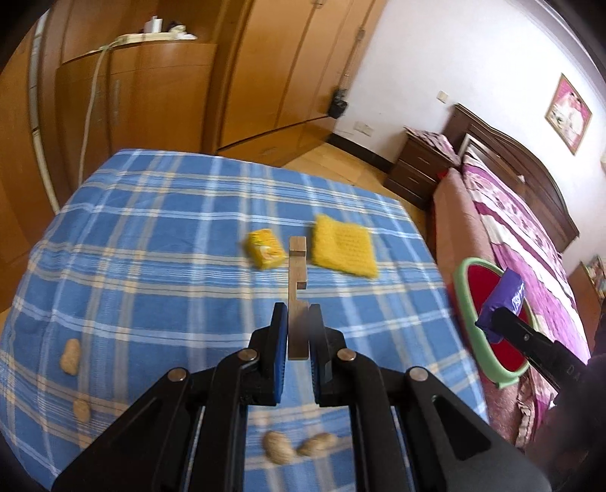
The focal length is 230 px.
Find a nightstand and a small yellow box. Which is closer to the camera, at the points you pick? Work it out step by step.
Nightstand: at (420, 167), depth ≈ 157.6 cm
Small yellow box: at (265, 250), depth ≈ 23.1 cm
Compare the depths: 23.1 < 157.6
Closer: small yellow box
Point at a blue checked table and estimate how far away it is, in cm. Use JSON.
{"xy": [152, 242], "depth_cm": 21.0}
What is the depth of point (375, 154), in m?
2.00
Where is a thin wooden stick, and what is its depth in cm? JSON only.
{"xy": [296, 280], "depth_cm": 13.4}
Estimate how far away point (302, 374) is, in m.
0.17
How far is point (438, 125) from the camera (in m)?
1.56
